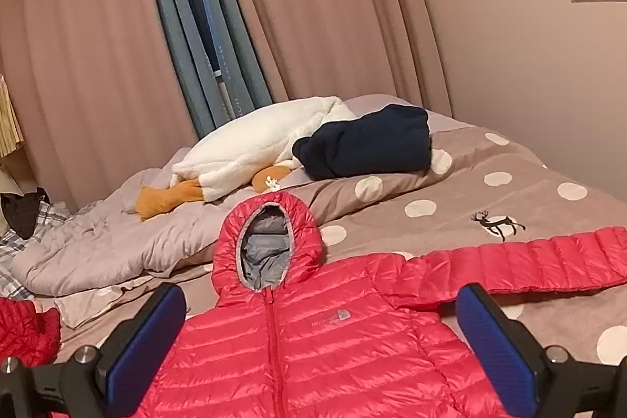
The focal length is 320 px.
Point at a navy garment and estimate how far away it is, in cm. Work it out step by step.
Location: (389, 140)
Edges: (293, 147), (429, 136)
Size in the image = sqrt((429 - 293)^2 + (147 - 136)^2) = 136 px
Actual size ≈ 30.4 cm
Distance from the camera = focal length * actual size / size in the image = 320 * 30.4 / 136 = 71.5 cm
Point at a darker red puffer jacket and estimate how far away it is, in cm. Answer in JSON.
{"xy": [321, 401], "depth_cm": 27.6}
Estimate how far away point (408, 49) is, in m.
1.345
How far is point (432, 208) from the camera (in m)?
0.603
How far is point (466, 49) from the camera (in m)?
1.185
